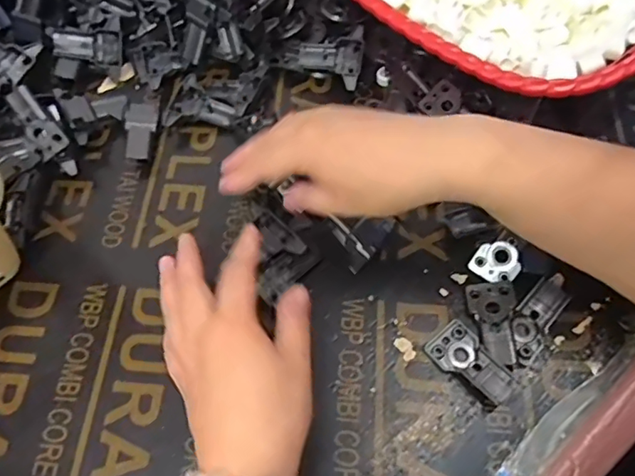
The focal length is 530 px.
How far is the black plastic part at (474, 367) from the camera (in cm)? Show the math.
Endpoints: (438, 332), (508, 396)
Real size ≈ 6.5 cm
Apparent size = √((508 - 438)² + (396 - 332)²) = 95 px
Depth = focal length × real size / apparent size = 530 × 6.5 / 95 = 36.3 cm
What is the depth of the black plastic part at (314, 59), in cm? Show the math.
Endpoints: (276, 58), (362, 58)
Real size ≈ 8.0 cm
Apparent size = 362 - 276 = 86 px
Depth = focal length × real size / apparent size = 530 × 8.0 / 86 = 49.3 cm
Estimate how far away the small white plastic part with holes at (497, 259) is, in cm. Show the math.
Endpoints: (467, 264), (521, 264)
Real size ≈ 4.1 cm
Apparent size = 521 - 467 = 54 px
Depth = focal length × real size / apparent size = 530 × 4.1 / 54 = 40.2 cm
